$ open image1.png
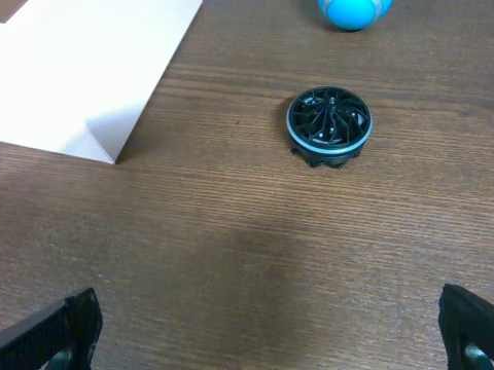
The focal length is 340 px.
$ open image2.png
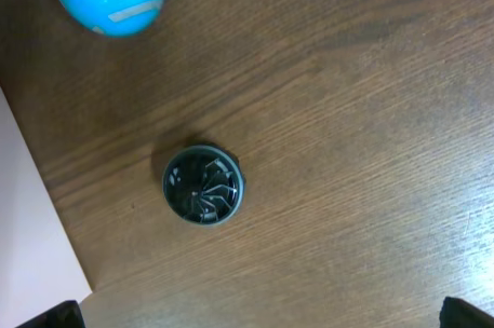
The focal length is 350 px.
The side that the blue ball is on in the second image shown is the left.
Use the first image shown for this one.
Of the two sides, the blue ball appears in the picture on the right.
